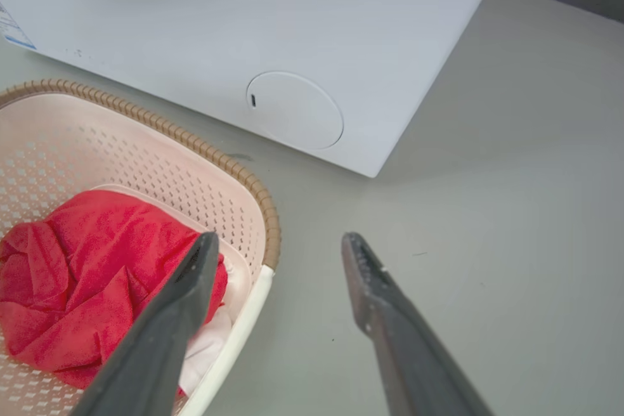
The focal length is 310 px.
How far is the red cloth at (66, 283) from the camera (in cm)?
29.9
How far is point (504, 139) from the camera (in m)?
0.49
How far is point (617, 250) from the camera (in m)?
0.43
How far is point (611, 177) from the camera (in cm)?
47.8
